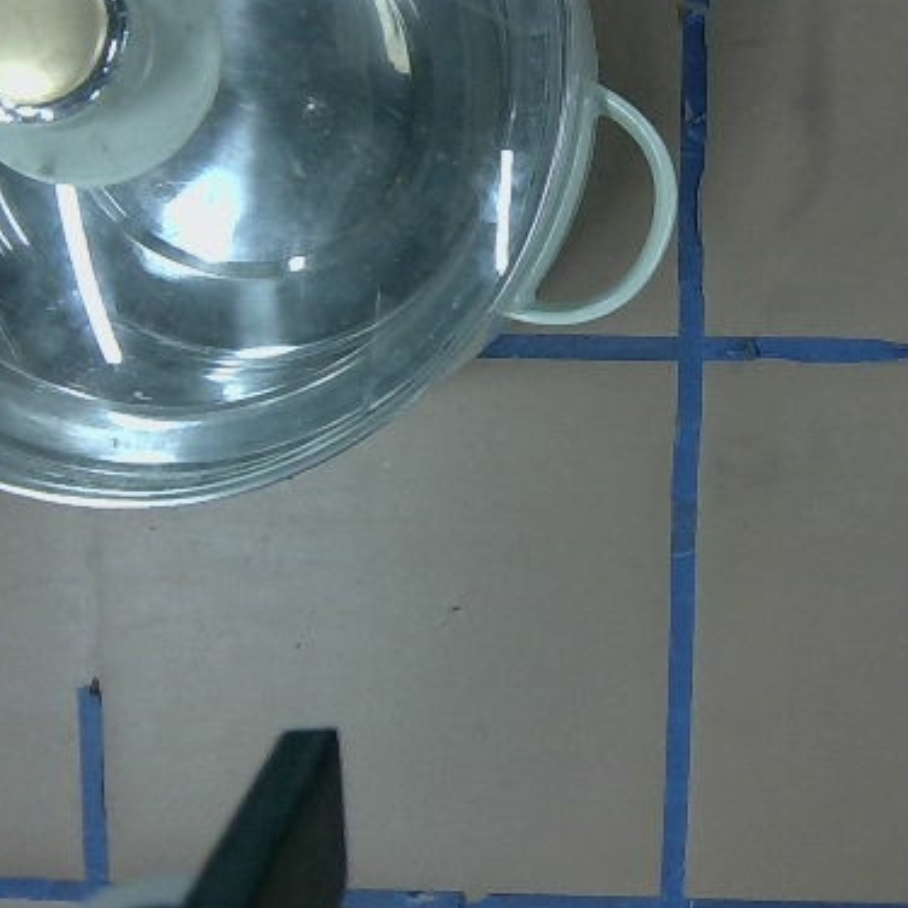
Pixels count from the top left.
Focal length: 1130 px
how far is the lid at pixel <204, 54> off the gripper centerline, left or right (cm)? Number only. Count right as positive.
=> -10.7
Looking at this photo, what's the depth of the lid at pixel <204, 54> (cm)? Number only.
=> 27.5
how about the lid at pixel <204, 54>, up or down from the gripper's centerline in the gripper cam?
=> up
